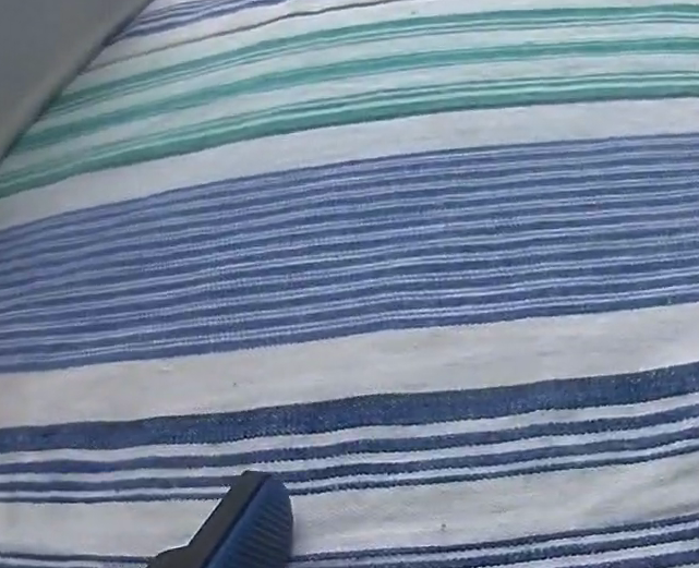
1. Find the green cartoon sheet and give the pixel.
green cartoon sheet not found
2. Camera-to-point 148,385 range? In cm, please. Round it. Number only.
14
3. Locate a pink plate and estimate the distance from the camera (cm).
not visible
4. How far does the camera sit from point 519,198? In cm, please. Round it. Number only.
14
